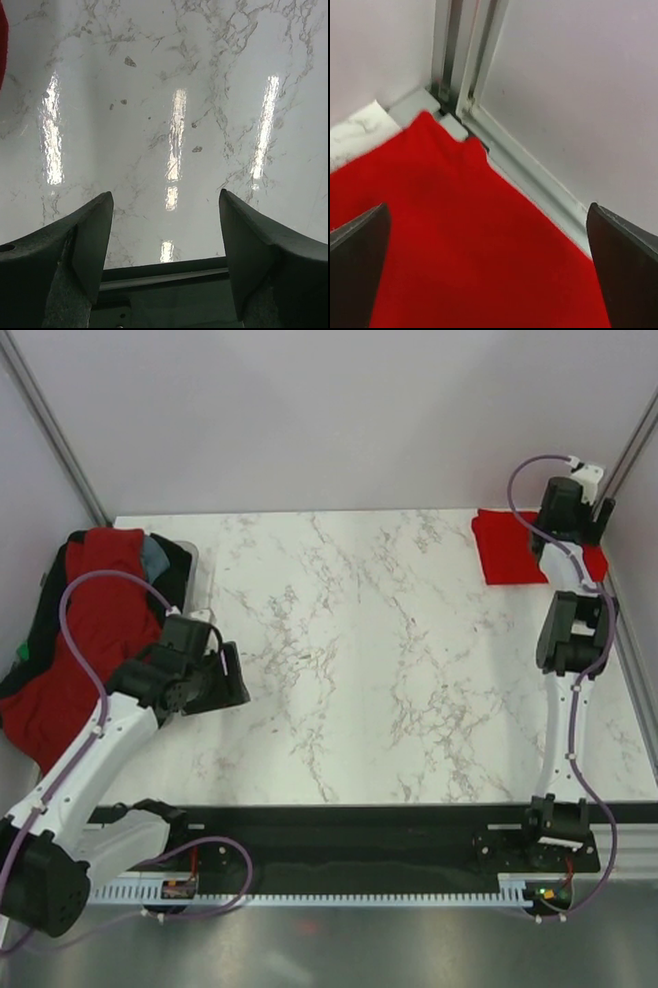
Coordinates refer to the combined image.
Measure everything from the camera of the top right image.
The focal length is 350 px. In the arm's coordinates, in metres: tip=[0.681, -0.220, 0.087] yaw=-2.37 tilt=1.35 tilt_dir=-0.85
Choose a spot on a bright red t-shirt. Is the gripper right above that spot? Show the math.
Bright red t-shirt: at (467, 255)
Where the gripper would land: (467, 253)
Gap right in the picture ≈ 0.000 m
Gap up in the picture ≈ -0.001 m
Picture right, in the arm's axes = (cos(yaw), sin(yaw)) = (cos(-2.37), sin(-2.37)) = (-0.717, -0.697)
Picture up, in the arm's axes = (-sin(yaw), cos(yaw)) = (0.697, -0.717)
Move = gap right × picture right + gap up × picture up = 0.000 × (-0.717, -0.697) + (-0.001) × (0.697, -0.717) = (-0.001, 0.001) m
Target = tip + move = (0.681, -0.220) + (-0.001, 0.001) = (0.680, -0.219) m
Distance to move = √((-0.001)² + 0.001²) = 0.001 m
Lined up (within 0.02 m)? 0.001 < 0.02, so yes
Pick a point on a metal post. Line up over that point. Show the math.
Metal post: at (467, 23)
Where the gripper would land: (467, 253)
Gap right in the picture ≈ -0.011 m
Gap up in the picture ≈ 0.119 m
Picture right, in the arm's axes = (cos(yaw), sin(yaw)) = (cos(-2.37), sin(-2.37)) = (-0.717, -0.697)
Picture up, in the arm's axes = (-sin(yaw), cos(yaw)) = (0.697, -0.717)
Move = gap right × picture right + gap up × picture up = -0.011 × (-0.717, -0.697) + 0.119 × (0.697, -0.717) = (0.091, -0.078) m
Target = tip + move = (0.681, -0.220) + (0.091, -0.078) = (0.772, -0.298) m
Distance to move = √(0.091² + (-0.078)²) = 0.120 m
Lined up to begin with (within 0.02 m)? 0.120 ≥ 0.02, so no
